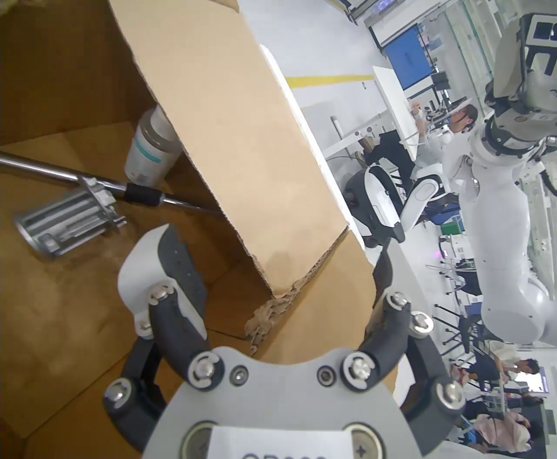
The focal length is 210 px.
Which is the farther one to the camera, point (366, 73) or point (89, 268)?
point (366, 73)

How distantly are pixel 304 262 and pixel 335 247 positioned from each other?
4.5 cm

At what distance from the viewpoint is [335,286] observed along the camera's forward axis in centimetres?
17.4

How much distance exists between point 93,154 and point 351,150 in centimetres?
234.5

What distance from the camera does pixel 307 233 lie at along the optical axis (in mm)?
174

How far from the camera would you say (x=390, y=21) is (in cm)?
453.0

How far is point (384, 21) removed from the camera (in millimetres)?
4599

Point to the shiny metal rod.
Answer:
[38, 167]

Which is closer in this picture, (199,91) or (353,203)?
(199,91)

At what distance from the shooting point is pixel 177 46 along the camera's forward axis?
5.16 inches

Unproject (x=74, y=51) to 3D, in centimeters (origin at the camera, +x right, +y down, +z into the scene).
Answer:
(-14.4, -12.3, 12.6)

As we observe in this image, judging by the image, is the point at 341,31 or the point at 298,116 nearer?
the point at 298,116

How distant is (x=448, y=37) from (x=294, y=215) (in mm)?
8417

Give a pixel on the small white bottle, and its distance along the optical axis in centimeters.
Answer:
(151, 150), 17.1 centimeters

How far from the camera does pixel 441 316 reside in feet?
11.015

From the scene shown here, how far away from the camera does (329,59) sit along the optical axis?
248.1cm

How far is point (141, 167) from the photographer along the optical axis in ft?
0.628

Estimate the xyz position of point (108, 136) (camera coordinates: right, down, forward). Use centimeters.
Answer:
(-19.2, -10.2, 21.6)

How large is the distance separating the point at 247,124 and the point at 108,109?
164 mm
